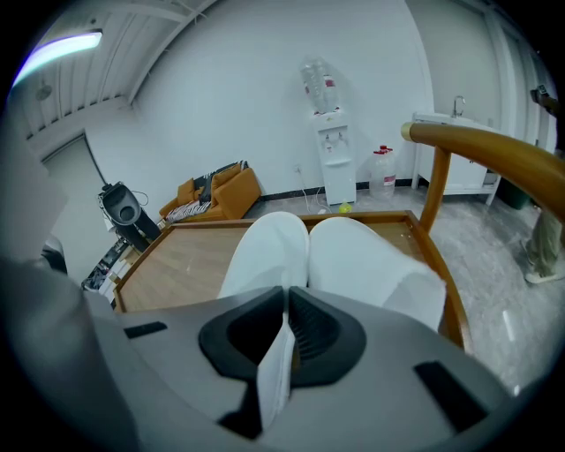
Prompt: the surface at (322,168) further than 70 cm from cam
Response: Yep

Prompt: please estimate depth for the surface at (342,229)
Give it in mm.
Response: The estimated depth of the surface at (342,229) from the camera is 154 mm.

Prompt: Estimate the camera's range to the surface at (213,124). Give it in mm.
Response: Along the camera's viewing axis, the surface at (213,124) is 1289 mm out.

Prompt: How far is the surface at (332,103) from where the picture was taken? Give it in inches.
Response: Relative to the camera, the surface at (332,103) sits at a depth of 33.0 in.

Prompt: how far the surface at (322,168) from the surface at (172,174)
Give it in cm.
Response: Straight-line distance, the surface at (322,168) to the surface at (172,174): 259.7 cm.

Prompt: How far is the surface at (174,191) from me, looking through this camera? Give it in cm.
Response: From the viewpoint of this photo, the surface at (174,191) is 221.1 cm away.

